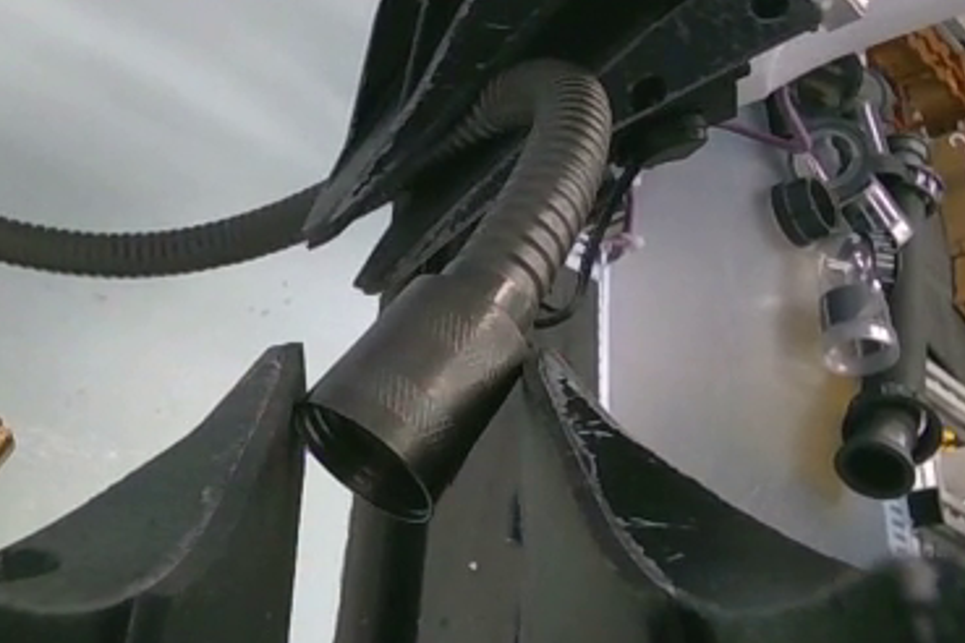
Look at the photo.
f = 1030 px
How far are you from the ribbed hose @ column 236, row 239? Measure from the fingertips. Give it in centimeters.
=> 12.5
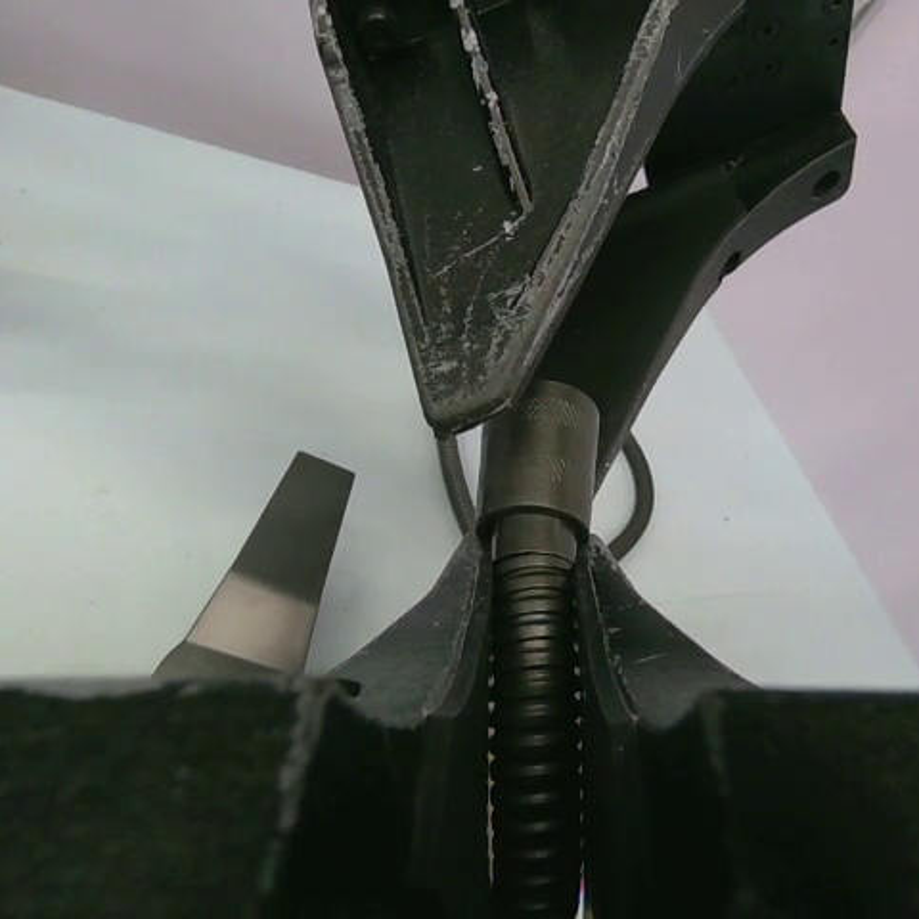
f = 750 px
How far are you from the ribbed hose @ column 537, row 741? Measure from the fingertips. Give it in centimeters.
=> 5.3
